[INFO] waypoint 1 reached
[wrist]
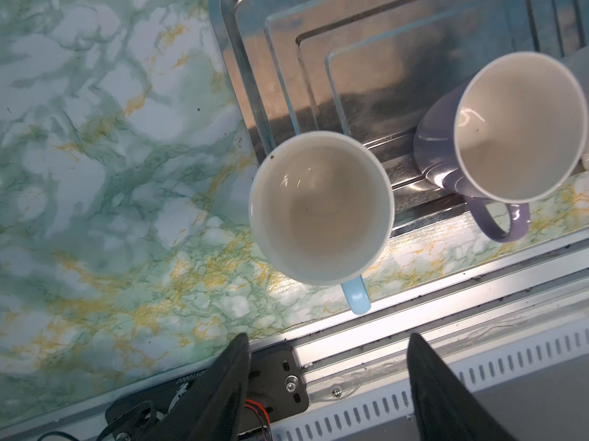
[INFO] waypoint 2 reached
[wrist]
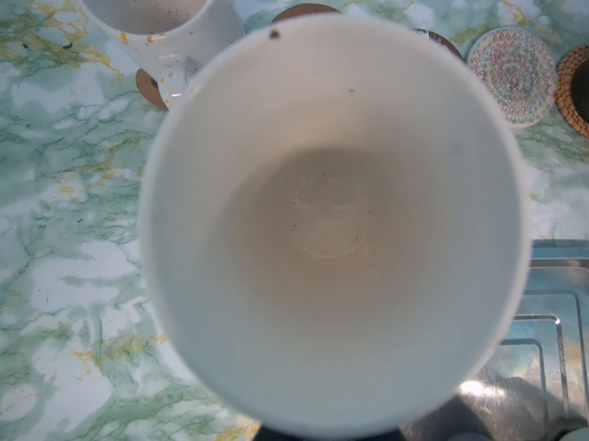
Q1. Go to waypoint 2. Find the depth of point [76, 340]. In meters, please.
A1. Approximately 0.256 m.

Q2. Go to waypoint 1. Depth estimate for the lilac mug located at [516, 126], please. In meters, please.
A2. Approximately 0.175 m.

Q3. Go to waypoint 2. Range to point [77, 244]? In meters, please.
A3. Approximately 0.260 m.

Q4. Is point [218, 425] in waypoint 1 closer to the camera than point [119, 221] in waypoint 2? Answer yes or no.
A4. Yes.

